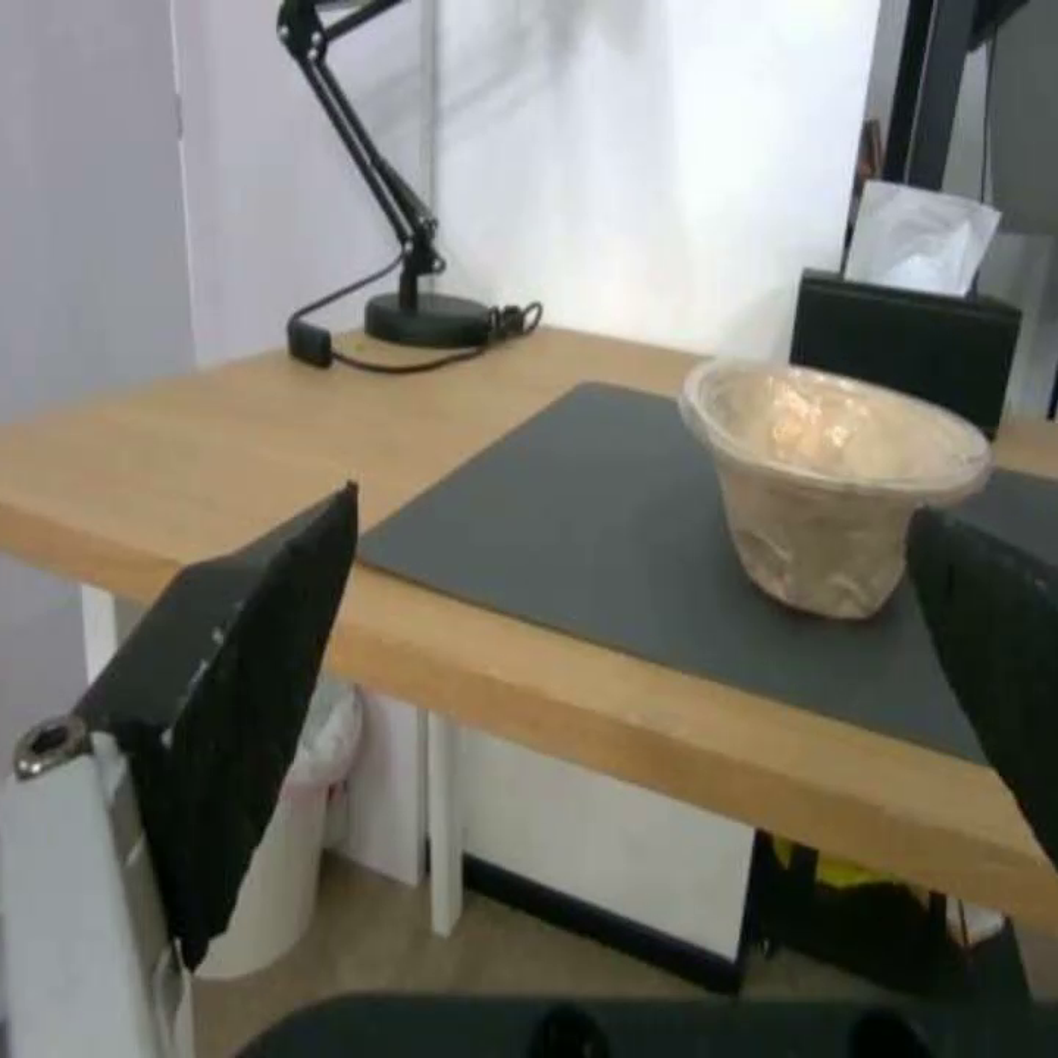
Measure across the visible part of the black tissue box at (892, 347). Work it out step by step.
Physical size ≈ 19.6 cm
Edges: (793, 327), (1009, 371)
Apparent size = √((1009 − 793)² + (371 − 327)²) = 220 px
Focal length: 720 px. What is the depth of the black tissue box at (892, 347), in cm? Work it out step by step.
Distance = focal length × physical size / apparent size = 720 × 19.6 / 220 = 64.1 cm
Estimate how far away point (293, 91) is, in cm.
96.4
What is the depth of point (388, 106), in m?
0.925
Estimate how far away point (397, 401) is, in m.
0.589
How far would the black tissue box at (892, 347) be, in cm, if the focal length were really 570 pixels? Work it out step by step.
Distance = focal length × physical size / apparent size = 570 × 19.6 / 220 = 50.8 cm
